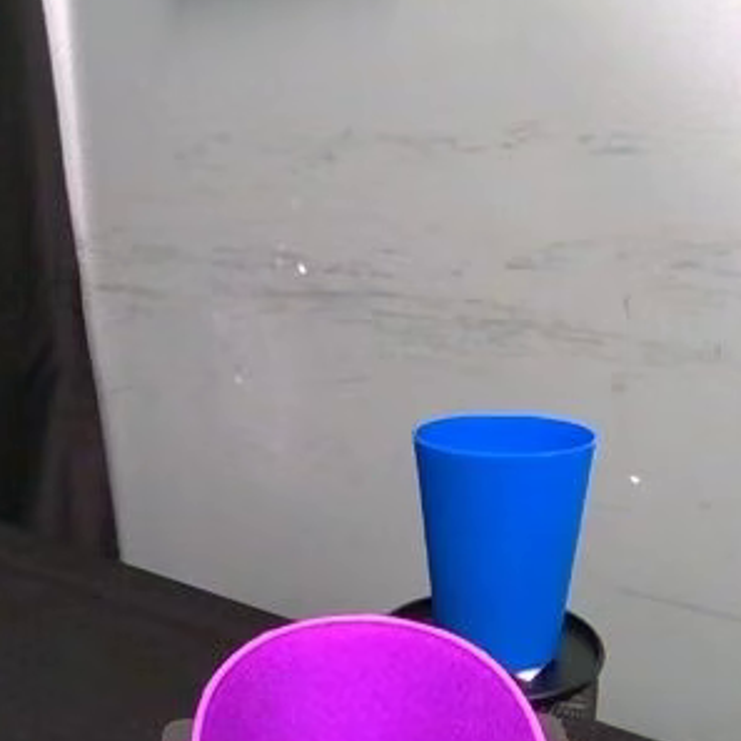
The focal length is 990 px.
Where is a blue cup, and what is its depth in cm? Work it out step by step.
Position in the image: (505, 477)
Opposite edges: (427, 543), (577, 543)
Size in pixels = 577 - 427 = 150 px
Real size ≈ 5.1 cm
Distance from the camera = focal length · real size / size in pixels = 990 · 5.1 / 150 = 33.7 cm
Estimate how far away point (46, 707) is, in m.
0.514
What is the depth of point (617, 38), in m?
0.667
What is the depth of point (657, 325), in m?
0.693
